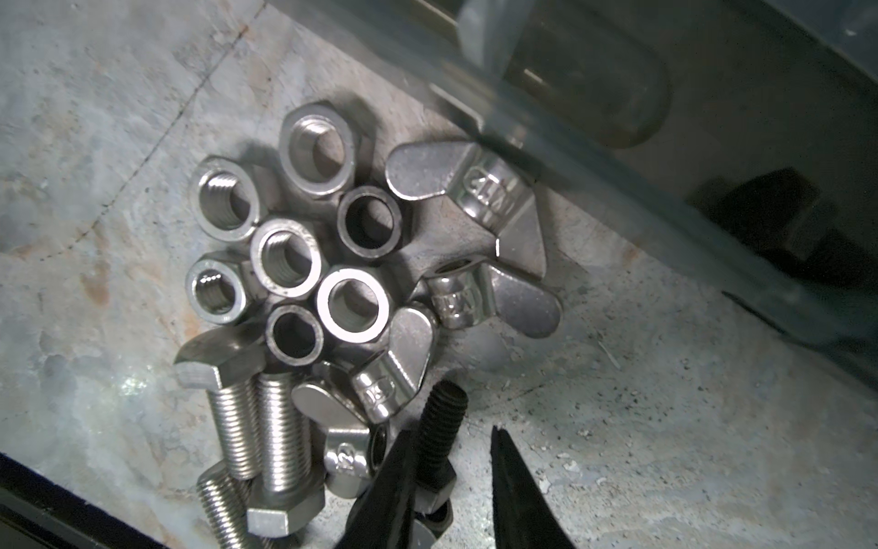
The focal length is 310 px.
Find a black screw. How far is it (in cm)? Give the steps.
Position in the image: (443, 412)
Opposite edges: (419, 426), (454, 438)
Apparent span = sqrt((454 - 419)**2 + (438 - 426)**2) = 37 px
True span ~ 1.2 cm
Distance from the camera = focal length * true span / apparent span = 310 * 1.2 / 37 = 10.1 cm
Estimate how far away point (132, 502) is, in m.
0.136
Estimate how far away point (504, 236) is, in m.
0.088
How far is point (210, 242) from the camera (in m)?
0.110
